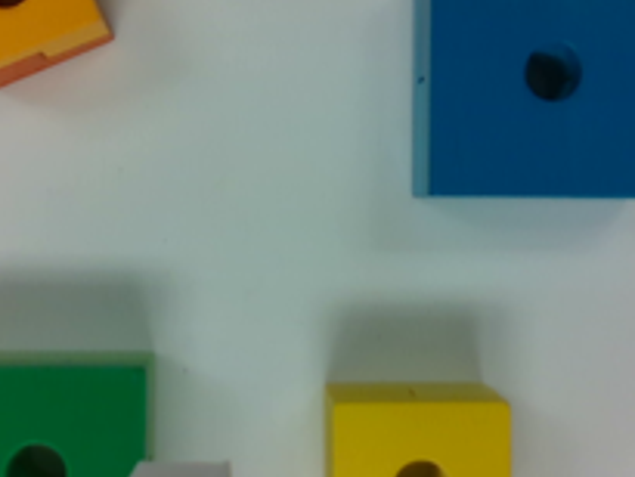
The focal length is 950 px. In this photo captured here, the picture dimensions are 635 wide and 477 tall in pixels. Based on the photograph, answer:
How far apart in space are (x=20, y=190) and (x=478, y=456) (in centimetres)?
15.2

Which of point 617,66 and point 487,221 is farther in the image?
point 487,221

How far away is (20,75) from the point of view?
0.274 metres

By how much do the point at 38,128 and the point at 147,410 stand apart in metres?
0.090

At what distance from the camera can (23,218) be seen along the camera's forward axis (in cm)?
27.9

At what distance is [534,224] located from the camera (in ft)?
0.951

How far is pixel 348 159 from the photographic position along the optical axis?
0.286m

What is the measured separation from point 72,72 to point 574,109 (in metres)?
0.144

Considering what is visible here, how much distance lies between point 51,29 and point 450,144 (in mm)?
112

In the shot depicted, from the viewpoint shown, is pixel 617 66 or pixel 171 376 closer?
pixel 617 66

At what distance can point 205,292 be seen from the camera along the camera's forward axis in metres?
0.283

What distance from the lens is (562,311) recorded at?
11.44 inches

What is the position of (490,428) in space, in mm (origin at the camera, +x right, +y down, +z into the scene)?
(47, 52, 260)

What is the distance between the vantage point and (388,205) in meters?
0.287

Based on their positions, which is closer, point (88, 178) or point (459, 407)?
point (459, 407)

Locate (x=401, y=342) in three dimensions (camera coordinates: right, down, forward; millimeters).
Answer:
(25, 31, 287)

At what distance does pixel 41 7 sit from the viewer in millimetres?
252

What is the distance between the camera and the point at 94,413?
0.832 ft

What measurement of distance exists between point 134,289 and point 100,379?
0.119 ft

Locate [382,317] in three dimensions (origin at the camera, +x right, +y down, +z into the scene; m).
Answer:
(0.020, 0.024, 0.287)

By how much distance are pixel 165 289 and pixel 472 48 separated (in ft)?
0.368
